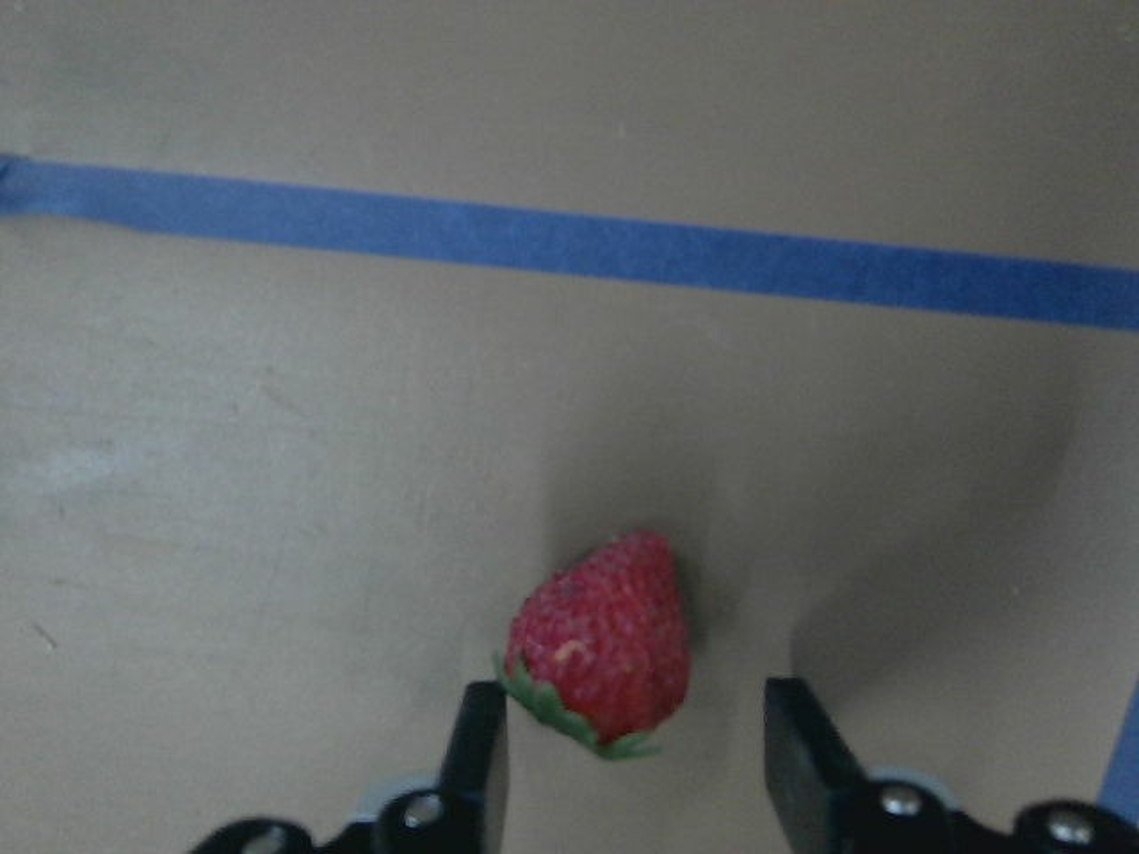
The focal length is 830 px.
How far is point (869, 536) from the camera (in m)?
0.151
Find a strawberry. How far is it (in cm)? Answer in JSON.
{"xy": [595, 662], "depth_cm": 13.3}
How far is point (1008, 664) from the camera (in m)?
0.157
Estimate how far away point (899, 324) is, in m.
0.140
